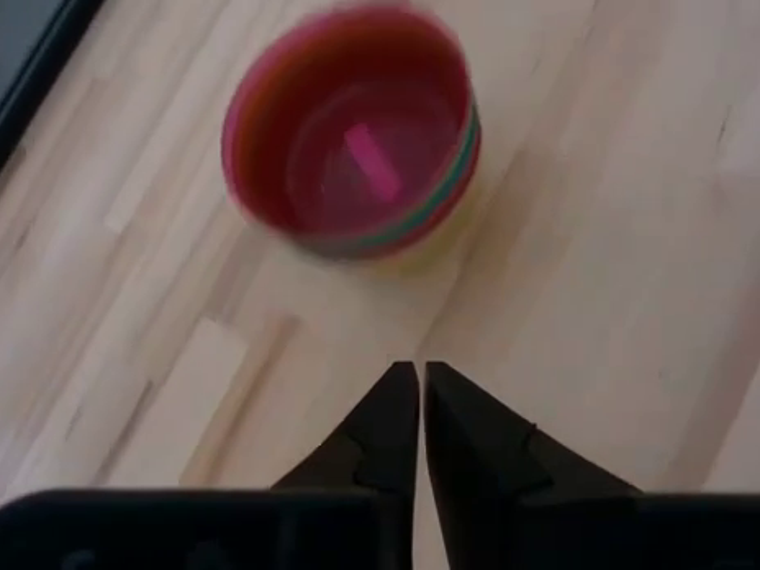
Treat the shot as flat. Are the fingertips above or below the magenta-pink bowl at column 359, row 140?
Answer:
Below
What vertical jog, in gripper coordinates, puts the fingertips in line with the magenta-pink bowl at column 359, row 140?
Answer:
Up: 3.9 centimeters
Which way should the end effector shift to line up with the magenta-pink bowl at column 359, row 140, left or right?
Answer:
Left
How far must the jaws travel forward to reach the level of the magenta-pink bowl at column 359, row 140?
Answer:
19.6 centimeters
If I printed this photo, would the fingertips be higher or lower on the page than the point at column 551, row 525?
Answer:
Higher
